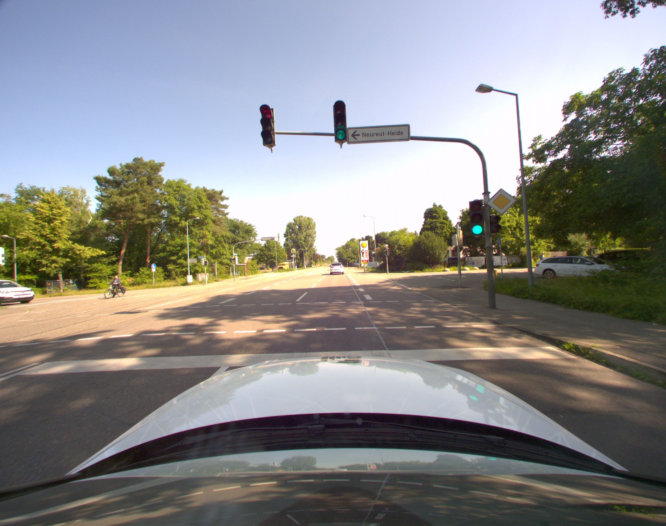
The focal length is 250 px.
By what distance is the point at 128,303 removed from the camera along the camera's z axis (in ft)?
43.6

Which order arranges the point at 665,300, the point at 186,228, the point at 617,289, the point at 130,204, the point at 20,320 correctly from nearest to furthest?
the point at 665,300
the point at 617,289
the point at 20,320
the point at 130,204
the point at 186,228

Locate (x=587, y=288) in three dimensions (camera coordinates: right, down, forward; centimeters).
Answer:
(836, 87, 835)

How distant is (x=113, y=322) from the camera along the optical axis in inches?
313

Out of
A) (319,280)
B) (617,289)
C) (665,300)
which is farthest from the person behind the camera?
(319,280)

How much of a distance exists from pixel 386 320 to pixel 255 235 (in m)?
62.5

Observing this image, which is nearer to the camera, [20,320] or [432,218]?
[20,320]

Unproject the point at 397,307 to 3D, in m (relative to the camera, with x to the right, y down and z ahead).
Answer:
(2.05, 1.56, 8.53)

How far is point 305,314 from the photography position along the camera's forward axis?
25.2 ft

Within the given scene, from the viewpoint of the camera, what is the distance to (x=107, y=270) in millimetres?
32210

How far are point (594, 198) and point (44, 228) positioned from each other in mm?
45039

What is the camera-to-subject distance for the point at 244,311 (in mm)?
8621

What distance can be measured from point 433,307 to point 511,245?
28250 mm

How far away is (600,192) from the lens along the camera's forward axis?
1151 cm

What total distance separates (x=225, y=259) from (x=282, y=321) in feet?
134

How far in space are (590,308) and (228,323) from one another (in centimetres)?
1038

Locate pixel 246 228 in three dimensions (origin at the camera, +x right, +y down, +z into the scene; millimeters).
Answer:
(-22934, -8040, 62556)

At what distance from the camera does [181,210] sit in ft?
116

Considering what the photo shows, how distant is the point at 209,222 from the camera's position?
3788 centimetres

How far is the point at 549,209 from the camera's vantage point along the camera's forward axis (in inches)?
781

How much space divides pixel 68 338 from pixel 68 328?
2072 millimetres

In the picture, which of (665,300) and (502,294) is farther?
(502,294)

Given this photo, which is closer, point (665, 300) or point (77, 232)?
point (665, 300)
